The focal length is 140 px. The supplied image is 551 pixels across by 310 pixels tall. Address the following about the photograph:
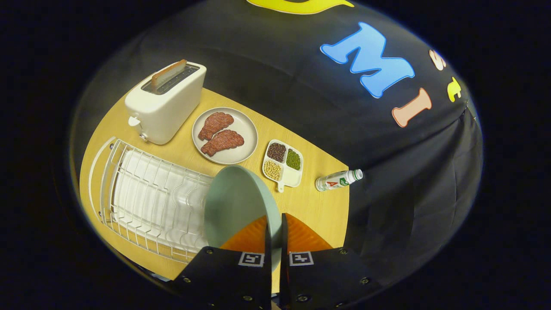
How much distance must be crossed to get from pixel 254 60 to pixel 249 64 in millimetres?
28

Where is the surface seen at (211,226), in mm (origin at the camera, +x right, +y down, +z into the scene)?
(-129, 143, 217)

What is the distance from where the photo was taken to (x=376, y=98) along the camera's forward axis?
43.8cm

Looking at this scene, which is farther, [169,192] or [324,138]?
[324,138]

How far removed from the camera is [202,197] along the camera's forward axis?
0.305 meters

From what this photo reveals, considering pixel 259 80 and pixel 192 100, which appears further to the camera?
pixel 259 80

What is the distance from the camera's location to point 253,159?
0.438 meters

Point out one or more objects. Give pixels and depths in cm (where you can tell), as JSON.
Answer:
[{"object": "small white divided dish", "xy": [284, 163], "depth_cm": 48.1}, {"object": "wooden table", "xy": [318, 206], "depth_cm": 51.4}, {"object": "round white plate", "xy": [247, 129], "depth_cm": 45.0}, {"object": "small bottle", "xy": [339, 180], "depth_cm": 44.5}, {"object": "white toaster", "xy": [165, 103]}, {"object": "pale green plate", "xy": [232, 202]}]

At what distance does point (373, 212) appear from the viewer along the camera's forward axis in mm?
781

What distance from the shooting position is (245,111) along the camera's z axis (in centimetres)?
49.4

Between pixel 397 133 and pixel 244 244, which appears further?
pixel 397 133

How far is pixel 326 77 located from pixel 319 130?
0.325 m

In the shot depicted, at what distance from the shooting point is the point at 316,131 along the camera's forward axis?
696mm

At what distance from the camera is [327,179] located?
484mm

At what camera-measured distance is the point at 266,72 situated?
0.417m

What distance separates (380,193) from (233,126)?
3.201 ft

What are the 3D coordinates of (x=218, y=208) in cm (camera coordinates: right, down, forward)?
(-11.2, 10.0, 22.9)

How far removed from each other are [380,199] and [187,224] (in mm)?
1051
